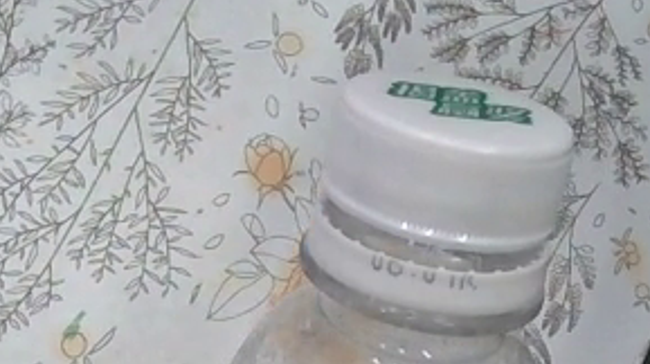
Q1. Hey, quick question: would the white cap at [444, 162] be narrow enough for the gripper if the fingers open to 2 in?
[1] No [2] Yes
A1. 2

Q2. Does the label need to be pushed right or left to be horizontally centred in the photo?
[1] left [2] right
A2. 1

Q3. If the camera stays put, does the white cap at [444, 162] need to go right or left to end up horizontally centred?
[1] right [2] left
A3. 2

